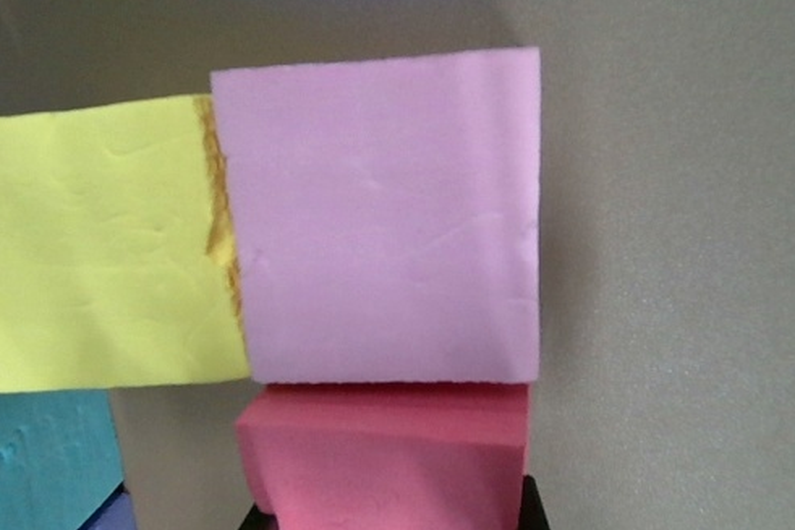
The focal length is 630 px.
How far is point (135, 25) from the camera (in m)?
0.174
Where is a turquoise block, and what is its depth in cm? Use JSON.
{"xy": [20, 467], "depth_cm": 16.6}
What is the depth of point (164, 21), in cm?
17.3
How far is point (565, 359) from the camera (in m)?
0.183
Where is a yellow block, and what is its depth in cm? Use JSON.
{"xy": [85, 221], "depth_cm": 12.5}
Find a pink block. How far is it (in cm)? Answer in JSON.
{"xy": [391, 483], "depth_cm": 12.6}
